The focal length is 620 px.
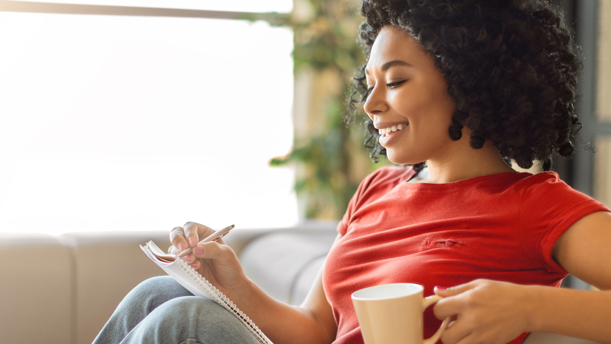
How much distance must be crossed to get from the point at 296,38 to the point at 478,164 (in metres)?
2.31

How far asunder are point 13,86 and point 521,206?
292cm

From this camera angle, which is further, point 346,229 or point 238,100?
point 238,100

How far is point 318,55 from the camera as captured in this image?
10.4ft

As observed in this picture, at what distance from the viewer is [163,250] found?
183 cm

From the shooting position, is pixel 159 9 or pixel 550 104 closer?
pixel 550 104

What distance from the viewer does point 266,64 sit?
11.9ft

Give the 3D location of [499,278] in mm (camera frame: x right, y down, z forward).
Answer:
(292, 160, 956)

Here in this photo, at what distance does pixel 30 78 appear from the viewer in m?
3.20

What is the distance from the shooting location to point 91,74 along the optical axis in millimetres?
3304

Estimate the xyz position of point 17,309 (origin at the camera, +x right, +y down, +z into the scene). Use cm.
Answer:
(-75, 36, 162)

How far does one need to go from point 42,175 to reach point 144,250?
257 cm

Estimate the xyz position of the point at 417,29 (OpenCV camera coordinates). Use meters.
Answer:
(0.19, -0.25, 1.08)

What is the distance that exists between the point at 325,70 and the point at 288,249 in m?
1.57

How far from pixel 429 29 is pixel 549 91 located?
0.72 ft

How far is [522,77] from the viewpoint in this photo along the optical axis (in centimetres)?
103

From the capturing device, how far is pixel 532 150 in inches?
42.4

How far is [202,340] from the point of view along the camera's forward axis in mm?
908

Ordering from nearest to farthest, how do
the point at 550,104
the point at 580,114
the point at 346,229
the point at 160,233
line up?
the point at 550,104 < the point at 346,229 < the point at 160,233 < the point at 580,114

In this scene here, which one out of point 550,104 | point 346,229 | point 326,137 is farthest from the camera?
point 326,137

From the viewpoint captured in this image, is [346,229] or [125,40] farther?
[125,40]

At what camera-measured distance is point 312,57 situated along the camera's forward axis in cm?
315

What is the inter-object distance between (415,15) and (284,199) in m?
2.73
